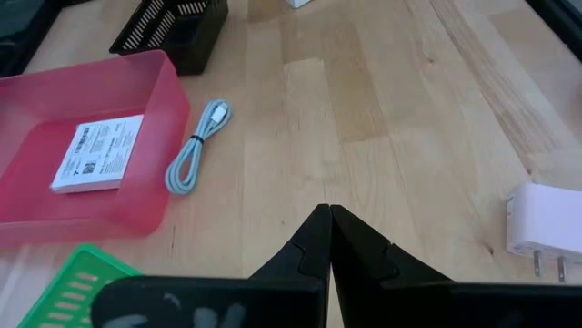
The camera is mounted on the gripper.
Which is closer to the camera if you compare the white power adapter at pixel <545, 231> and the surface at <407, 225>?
The white power adapter at pixel <545, 231>
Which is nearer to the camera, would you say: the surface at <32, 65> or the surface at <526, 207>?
The surface at <526, 207>
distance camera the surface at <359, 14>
0.376 metres
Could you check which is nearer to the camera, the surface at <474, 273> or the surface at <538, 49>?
The surface at <474, 273>
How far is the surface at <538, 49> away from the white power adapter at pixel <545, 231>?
0.209 metres
